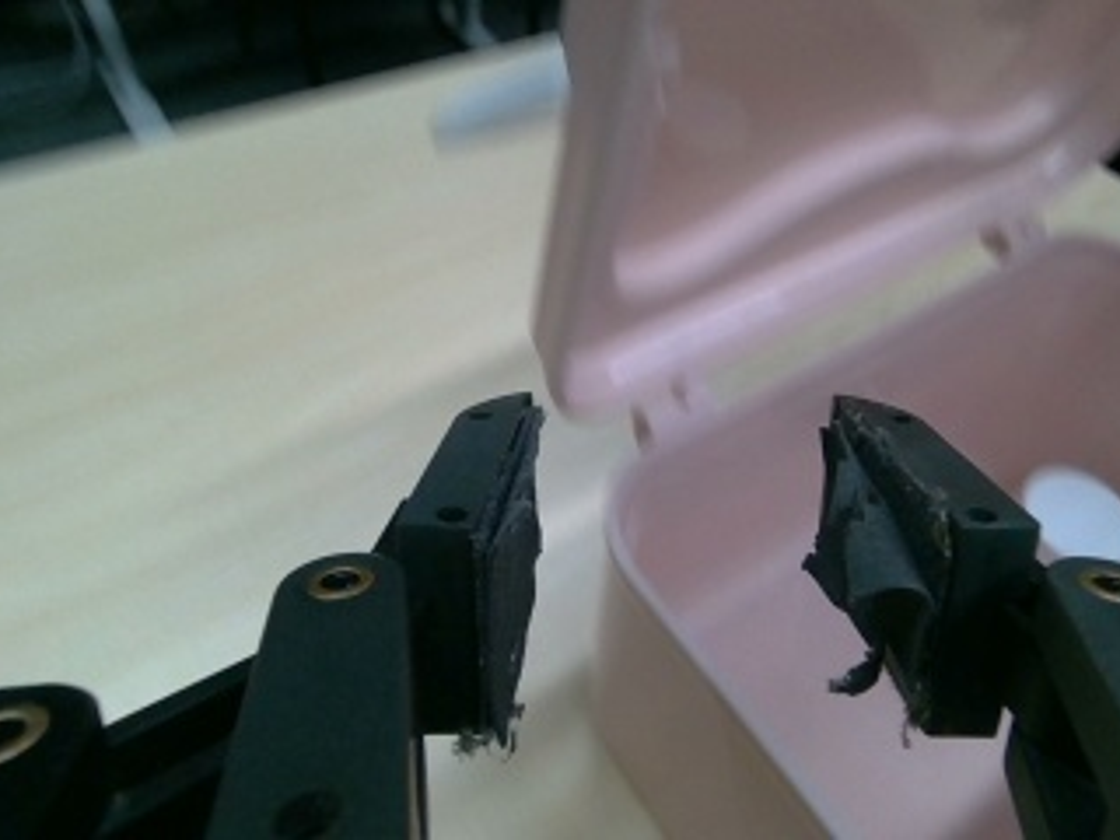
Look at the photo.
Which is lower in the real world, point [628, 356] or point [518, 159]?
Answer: Point [518, 159].
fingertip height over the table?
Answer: Approximately 17.8 cm.
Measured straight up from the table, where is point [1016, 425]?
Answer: Approximately 4.2 cm.
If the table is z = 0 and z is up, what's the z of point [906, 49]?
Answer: Approximately 19.1 cm.
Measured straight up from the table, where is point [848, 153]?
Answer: Approximately 16.7 cm.
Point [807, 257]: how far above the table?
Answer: Approximately 14.1 cm.
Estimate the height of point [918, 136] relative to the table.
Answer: Approximately 16.6 cm.
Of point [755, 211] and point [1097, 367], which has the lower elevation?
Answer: Point [1097, 367].
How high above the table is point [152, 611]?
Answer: Approximately 0.0 cm.
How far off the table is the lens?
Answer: Approximately 27.0 cm.
